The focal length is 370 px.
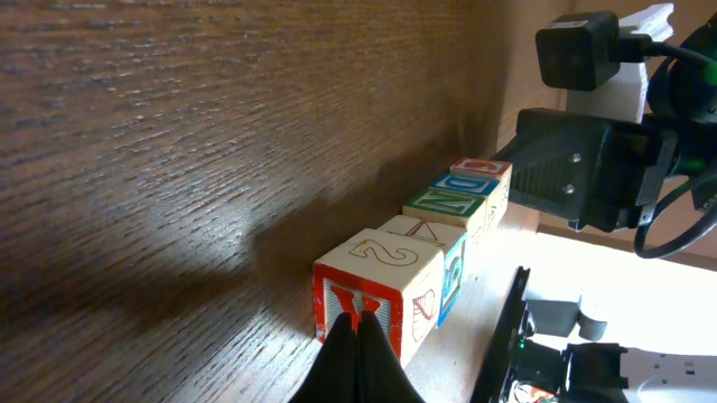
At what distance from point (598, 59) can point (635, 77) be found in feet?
0.091

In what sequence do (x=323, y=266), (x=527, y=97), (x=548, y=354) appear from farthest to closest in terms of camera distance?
(x=548, y=354), (x=527, y=97), (x=323, y=266)

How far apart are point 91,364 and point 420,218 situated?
118mm

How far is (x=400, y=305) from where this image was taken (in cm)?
9.7

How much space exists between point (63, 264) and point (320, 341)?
8.1cm

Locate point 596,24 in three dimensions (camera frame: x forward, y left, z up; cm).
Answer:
(21.2, -14.0, 10.5)

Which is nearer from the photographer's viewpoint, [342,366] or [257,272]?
[342,366]

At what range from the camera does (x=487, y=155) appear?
284 millimetres

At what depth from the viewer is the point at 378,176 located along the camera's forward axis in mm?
138

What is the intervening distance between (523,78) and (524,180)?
174 mm

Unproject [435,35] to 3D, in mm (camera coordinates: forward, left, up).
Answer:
(160, -33, 74)

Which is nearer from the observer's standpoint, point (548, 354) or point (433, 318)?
point (433, 318)

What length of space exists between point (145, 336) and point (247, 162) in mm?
41

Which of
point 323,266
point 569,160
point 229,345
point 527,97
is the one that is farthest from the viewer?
point 527,97

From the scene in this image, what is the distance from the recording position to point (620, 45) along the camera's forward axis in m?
0.217

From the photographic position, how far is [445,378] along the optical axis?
0.298m

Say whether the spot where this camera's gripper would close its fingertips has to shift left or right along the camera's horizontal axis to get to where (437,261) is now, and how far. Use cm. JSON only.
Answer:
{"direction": "right", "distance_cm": 2.6}

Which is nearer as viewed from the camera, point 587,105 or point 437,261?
point 437,261

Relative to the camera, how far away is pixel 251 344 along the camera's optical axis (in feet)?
0.310

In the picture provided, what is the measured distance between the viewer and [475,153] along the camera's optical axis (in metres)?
0.254

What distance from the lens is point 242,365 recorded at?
0.093m

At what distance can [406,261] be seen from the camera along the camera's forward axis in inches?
4.31

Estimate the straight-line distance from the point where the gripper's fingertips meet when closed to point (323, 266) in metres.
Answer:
0.022

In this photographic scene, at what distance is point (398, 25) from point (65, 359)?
130mm

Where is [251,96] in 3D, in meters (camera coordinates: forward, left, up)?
(0.081, 0.024, 0.024)

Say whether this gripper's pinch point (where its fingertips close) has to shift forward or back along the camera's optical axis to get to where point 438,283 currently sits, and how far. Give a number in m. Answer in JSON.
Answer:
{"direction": "forward", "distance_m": 0.025}

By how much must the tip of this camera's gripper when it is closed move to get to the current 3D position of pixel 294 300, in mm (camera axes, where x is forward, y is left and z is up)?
(11, 18, 5)
